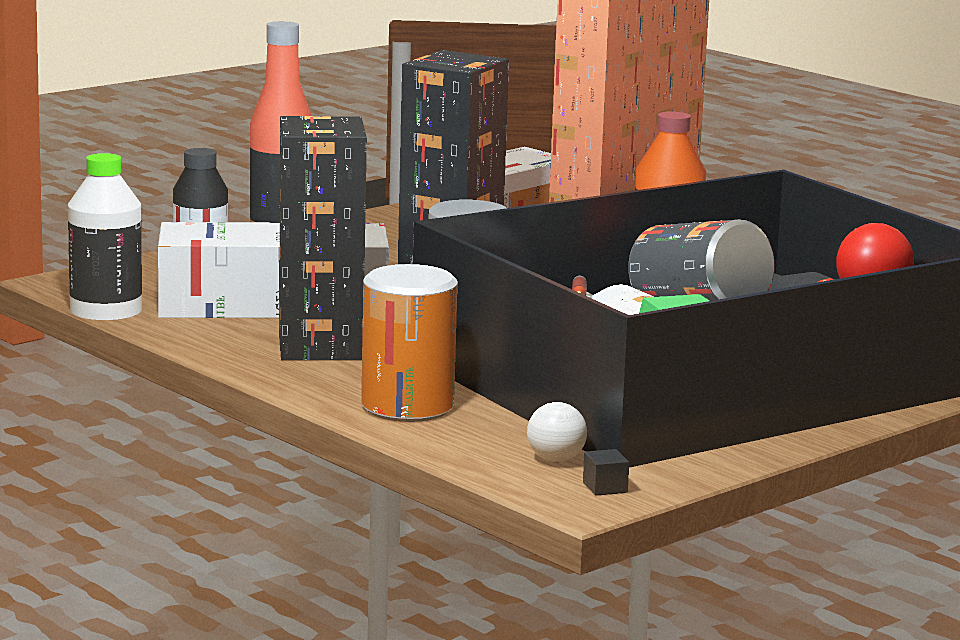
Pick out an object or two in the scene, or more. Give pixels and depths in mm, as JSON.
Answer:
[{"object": "can", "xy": [702, 260], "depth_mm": 1998}]

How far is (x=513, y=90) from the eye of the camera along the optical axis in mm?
3730

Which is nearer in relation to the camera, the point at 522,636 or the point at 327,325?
the point at 327,325

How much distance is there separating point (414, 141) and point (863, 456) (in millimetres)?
529

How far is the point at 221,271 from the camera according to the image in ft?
7.084

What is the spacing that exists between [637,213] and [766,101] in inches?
202.20

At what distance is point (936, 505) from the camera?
4.192 meters

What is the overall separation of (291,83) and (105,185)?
0.753 ft

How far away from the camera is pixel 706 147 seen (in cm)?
664.9

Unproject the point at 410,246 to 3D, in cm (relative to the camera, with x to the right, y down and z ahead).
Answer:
(-6.3, -6.7, 223.4)

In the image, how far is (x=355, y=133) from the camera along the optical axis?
2024 millimetres

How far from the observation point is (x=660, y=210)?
218.5 centimetres

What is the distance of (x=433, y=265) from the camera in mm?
2032

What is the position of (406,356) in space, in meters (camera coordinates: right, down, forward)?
(-0.057, 0.028, 1.912)

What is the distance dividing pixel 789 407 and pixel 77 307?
648 millimetres

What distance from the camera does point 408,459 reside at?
1.853 m

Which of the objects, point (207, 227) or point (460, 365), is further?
point (207, 227)

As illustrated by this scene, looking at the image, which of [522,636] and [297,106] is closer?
[297,106]
